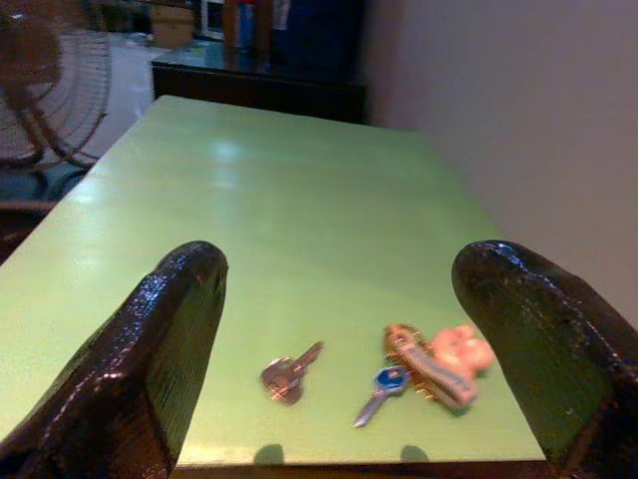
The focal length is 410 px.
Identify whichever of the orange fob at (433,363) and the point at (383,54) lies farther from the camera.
point at (383,54)
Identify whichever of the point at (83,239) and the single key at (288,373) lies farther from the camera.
point at (83,239)
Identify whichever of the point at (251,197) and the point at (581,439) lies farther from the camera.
point at (251,197)
